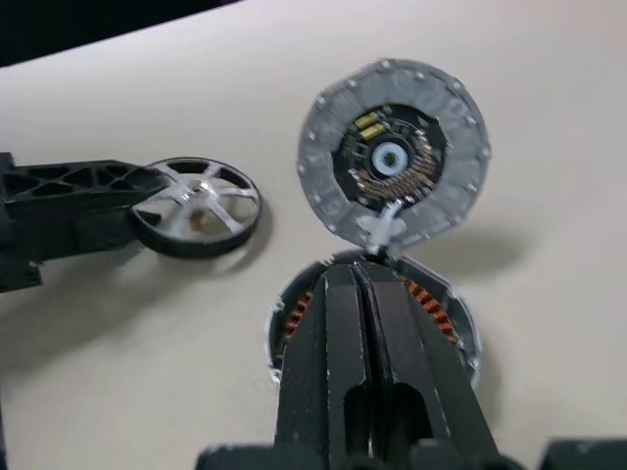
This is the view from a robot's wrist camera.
the grey round lid width (real) = 8.9cm
the grey round lid camera depth = 18.7cm
